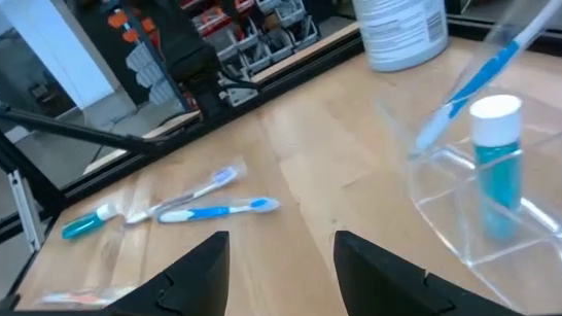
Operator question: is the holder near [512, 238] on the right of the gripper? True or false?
True
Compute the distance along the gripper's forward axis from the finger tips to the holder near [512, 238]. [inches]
That'd be 3.7 in.
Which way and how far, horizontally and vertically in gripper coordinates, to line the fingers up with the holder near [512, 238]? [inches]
The gripper should go 6.4 in right and 2.0 in down.
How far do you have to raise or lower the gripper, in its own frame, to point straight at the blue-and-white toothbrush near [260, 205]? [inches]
Shift 3.3 in down.
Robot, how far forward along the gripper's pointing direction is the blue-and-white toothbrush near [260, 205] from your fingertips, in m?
The blue-and-white toothbrush near [260, 205] is 0.225 m ahead.
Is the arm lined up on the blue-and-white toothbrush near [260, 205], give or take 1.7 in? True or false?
False
